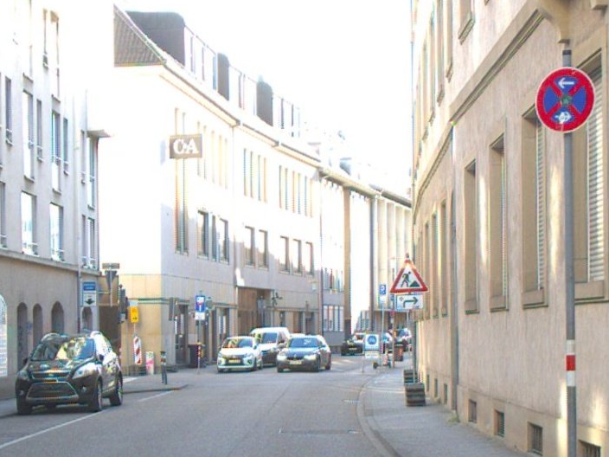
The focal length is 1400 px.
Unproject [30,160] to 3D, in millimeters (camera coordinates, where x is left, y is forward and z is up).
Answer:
(7495, 38261, 1766)

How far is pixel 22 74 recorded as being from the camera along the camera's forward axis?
37143 mm

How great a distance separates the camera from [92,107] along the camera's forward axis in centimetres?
4601

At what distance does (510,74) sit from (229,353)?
141 ft

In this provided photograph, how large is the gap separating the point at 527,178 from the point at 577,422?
400 cm

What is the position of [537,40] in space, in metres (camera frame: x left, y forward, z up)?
(-2.70, 16.52, 2.07)

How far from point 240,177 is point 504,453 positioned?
192 ft

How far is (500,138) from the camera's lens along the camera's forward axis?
63.5 feet

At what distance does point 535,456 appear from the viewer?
54.4 feet

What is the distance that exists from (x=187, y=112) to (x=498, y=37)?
150 feet

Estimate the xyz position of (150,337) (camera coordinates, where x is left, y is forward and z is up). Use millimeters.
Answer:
(6542, 58758, -4377)

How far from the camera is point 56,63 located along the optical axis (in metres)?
41.7

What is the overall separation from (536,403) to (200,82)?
54561mm

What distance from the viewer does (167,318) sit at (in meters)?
59.4

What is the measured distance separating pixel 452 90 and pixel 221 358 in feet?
118

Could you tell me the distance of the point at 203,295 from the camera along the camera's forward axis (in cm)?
5761

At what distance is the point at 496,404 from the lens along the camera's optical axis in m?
19.9

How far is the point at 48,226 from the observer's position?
130ft
